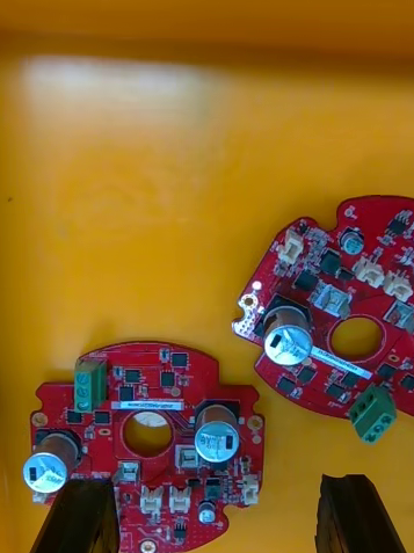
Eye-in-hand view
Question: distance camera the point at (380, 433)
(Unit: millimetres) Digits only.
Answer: 167

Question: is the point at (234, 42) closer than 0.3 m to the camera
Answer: yes

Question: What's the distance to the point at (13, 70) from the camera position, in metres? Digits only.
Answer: 0.149

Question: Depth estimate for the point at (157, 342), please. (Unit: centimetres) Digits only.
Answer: 17.6

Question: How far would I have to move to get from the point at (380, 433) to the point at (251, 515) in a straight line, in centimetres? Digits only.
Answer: 7.5

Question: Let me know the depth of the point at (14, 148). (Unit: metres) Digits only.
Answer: 0.156

